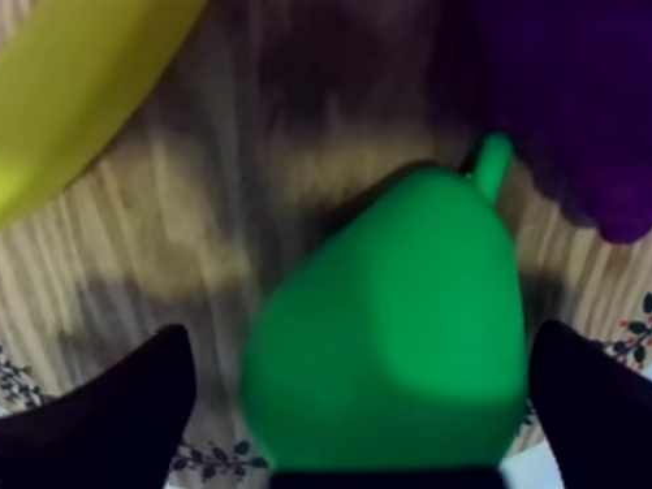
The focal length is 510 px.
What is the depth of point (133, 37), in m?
0.084
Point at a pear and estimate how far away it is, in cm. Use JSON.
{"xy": [404, 392], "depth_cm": 9.9}
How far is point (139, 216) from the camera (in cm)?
13.7
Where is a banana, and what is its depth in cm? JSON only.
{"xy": [38, 116], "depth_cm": 8.4}
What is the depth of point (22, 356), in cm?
14.6
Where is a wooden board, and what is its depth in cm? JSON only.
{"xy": [225, 195], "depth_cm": 13.7}
